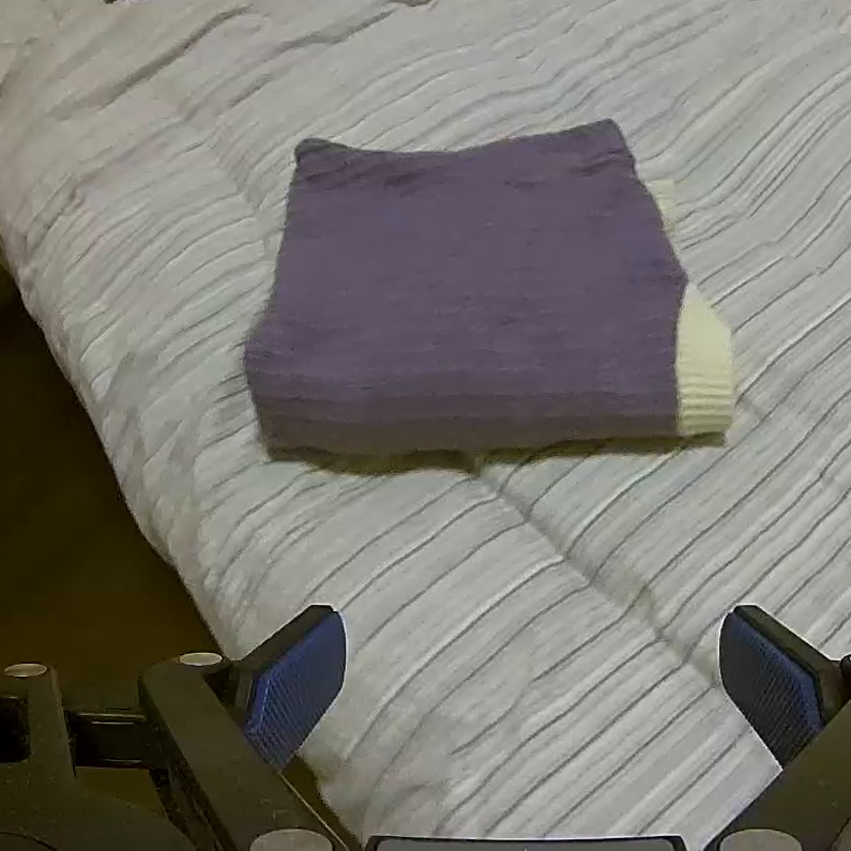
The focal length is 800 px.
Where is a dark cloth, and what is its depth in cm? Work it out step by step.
Position in the image: (487, 298)
Edge pixels: (269, 303), (685, 276)
Size in pixels = sqrt((685 - 269)^2 + (303 - 276)^2) = 417 px
Real size ≈ 24.1 cm
Distance from the camera = focal length * real size / size in pixels = 800 * 24.1 / 417 = 46.2 cm
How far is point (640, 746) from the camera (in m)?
0.349
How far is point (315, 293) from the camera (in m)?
0.449
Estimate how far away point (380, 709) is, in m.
0.370
